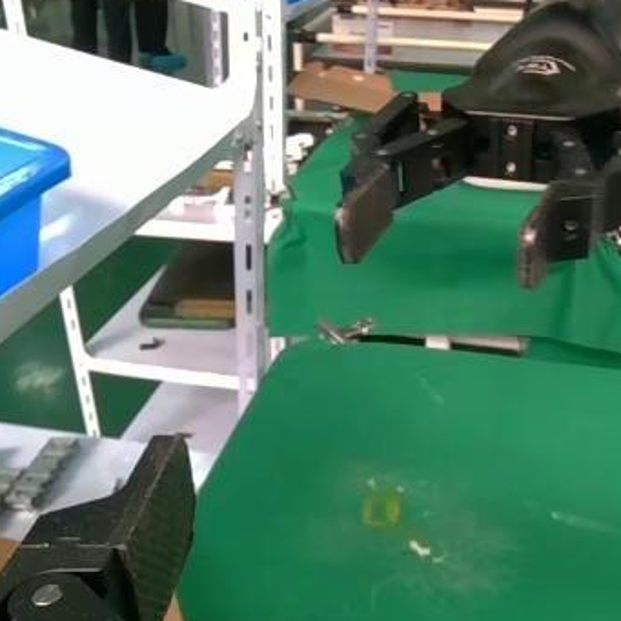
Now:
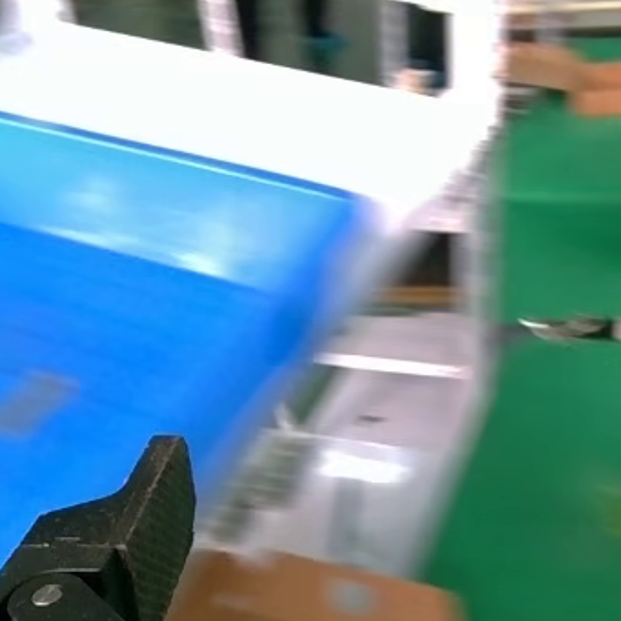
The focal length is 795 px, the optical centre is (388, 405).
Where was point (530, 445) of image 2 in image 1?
[297, 439]
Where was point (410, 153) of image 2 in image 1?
[167, 136]
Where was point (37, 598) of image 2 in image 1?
on the gripper
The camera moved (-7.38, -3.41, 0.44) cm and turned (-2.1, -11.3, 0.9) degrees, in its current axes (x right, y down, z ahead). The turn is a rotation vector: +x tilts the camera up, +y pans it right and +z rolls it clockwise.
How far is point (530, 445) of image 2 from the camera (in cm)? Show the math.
In image 1: (297, 439)
Lens distortion: small
With the camera's turn undone = (297, 439) rotated by (2.1, 11.3, -0.9) degrees = (455, 410)
Parallax in x = 455 - 530 = -75 px
Pixels from centre = 455 - 388 = 67 px
Depth = (focal length * move right - pixels from centre * move ahead) / parallax = (795 * (-7.38) - 67 * 0.44) / (-75) = (-5867.1 - 29.48) / (-75) = -5896.58 / (-75) = 78.6 cm
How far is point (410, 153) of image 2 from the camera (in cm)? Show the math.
In image 1: (167, 136)
Lens distortion: small
With the camera's turn undone = (167, 136) rotated by (2.1, 11.3, -0.9) degrees = (323, 115)
Parallax in x = 323 - 410 = -87 px
Pixels from centre = 323 - 388 = -65 px
Depth = (focal length * move right - pixels from centre * move ahead) / parallax = (795 * (-7.38) - (-65) * 0.44) / (-87) = (-5867.1 - (-28.6)) / (-87) = -5838.5 / (-87) = 67.1 cm
